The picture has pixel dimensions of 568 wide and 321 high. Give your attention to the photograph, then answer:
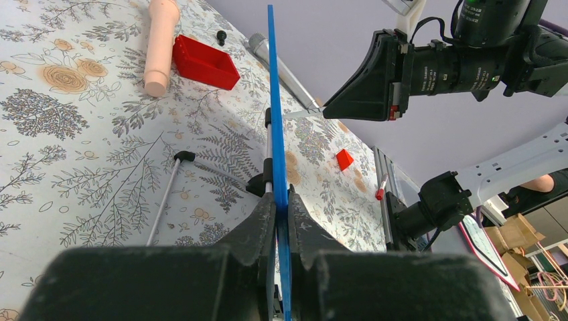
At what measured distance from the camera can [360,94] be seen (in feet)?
1.180

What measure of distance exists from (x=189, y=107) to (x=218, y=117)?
0.152 ft

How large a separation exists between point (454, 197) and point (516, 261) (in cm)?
306.1

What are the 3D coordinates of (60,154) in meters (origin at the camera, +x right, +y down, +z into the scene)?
(-0.197, -0.008, 0.250)

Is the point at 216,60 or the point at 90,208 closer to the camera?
the point at 90,208

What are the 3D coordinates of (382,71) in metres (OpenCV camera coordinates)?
(0.113, -0.108, 0.336)

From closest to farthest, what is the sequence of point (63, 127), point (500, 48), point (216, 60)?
point (63, 127), point (500, 48), point (216, 60)

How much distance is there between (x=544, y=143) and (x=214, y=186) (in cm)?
53.9

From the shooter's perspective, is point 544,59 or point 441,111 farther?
point 441,111

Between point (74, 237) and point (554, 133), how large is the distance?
67.2 cm

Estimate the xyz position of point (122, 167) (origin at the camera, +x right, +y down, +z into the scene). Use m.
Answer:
(-0.160, 0.004, 0.282)

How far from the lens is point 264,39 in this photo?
665 mm

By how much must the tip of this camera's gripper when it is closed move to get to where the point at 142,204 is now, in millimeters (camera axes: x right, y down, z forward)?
(-133, 20, 122)

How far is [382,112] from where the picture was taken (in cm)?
36.1

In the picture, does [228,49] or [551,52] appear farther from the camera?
[228,49]

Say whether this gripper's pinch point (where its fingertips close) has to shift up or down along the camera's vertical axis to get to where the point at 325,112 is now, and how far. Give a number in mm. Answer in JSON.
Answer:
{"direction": "up", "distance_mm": 87}

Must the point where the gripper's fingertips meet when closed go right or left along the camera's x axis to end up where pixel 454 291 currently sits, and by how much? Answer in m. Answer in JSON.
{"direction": "right", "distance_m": 0.020}

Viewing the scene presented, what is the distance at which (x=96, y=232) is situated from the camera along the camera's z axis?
0.757 ft

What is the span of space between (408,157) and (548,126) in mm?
358

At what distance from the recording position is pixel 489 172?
51.0 centimetres

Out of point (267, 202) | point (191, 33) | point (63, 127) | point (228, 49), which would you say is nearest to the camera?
point (267, 202)

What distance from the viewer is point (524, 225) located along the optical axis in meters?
2.759

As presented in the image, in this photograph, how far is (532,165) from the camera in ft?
1.561

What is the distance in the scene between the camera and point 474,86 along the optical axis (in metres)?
0.336

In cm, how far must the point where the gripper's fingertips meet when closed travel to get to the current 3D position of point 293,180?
32.0

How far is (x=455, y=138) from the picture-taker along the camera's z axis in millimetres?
819

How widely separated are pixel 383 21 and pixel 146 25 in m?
0.526
